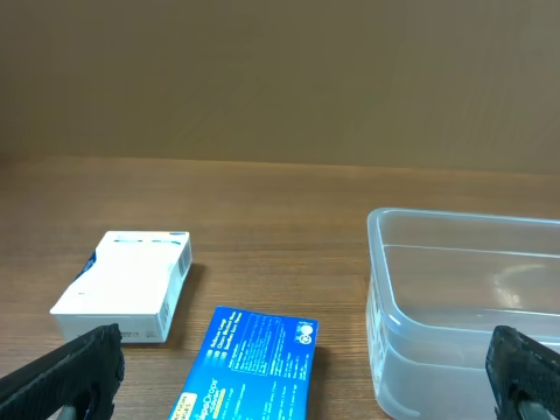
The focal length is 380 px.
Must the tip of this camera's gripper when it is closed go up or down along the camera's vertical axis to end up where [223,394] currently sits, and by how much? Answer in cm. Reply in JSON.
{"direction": "down", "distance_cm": 7.9}

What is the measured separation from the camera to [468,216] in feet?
0.97

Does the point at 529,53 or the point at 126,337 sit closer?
the point at 126,337

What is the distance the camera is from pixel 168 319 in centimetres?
31.4

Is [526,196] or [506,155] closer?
[526,196]

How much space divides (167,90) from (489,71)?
480 millimetres

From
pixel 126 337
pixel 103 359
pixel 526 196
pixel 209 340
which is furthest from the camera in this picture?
pixel 526 196

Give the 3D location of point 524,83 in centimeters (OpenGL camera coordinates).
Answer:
(36.7, 19.1, -54.0)

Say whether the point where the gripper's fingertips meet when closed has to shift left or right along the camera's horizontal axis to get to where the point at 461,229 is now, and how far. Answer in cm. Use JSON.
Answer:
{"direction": "right", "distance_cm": 14.3}

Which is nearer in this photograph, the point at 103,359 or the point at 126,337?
the point at 103,359

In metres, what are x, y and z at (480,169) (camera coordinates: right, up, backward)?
(0.339, 0.068, -0.616)

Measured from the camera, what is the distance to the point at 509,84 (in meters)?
0.54

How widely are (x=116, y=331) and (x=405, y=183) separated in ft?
1.79

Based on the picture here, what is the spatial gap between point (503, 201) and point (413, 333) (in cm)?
43.4

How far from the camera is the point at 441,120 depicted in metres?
0.58

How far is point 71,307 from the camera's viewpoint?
11.38 inches

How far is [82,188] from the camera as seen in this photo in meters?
0.54

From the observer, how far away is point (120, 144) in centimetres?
62.9

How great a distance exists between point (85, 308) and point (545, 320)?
0.39 metres

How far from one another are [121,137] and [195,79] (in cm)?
15.7

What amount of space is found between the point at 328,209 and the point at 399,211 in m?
0.21

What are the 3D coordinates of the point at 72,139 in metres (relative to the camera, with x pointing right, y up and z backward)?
(-0.330, 0.113, -0.629)

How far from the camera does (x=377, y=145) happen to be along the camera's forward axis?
60.4cm

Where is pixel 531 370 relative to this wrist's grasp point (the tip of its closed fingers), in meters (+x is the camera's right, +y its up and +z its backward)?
(0.045, 0.001, 0.022)

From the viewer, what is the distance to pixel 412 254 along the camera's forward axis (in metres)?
0.31

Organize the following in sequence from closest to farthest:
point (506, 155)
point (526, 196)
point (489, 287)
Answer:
point (489, 287)
point (526, 196)
point (506, 155)

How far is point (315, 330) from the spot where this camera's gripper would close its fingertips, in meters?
0.20
